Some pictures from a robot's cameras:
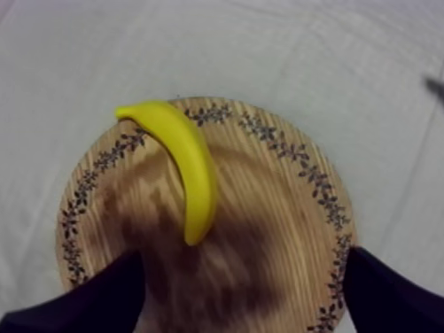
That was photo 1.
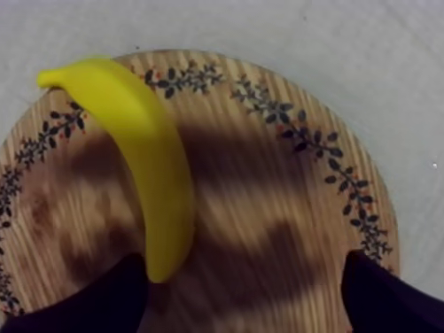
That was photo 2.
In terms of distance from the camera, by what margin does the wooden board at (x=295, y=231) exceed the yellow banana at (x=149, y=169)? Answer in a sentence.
The wooden board at (x=295, y=231) is 3.0 cm farther back.
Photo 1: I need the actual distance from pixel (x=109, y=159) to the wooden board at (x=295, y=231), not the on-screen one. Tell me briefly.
About 20.5 cm, straight-line.
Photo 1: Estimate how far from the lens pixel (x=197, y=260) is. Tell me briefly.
Approximately 34.1 cm.
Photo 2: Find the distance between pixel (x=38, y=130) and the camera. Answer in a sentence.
The camera is 21.1 cm from pixel (x=38, y=130).
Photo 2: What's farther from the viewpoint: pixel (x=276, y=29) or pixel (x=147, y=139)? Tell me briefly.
Looks like pixel (x=276, y=29).
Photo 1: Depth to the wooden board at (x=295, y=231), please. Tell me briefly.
Depth: 33.4 cm.
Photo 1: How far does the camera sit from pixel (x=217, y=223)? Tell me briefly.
Estimated at 34.3 cm.
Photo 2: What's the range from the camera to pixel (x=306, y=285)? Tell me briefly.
22.1 cm, roughly.
